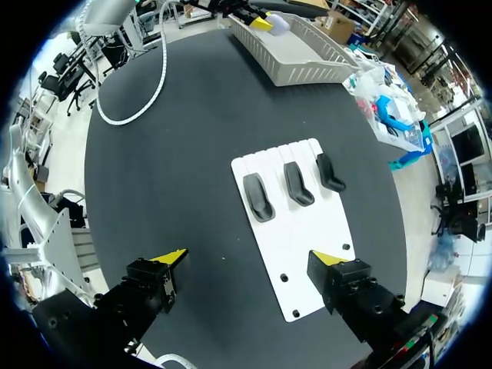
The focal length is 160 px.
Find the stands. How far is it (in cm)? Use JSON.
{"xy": [298, 183], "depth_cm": 22.3}
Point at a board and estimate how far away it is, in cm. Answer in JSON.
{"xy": [303, 254], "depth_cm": 23.4}
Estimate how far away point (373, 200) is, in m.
0.264
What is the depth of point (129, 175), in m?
0.245
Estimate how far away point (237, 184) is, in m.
0.247
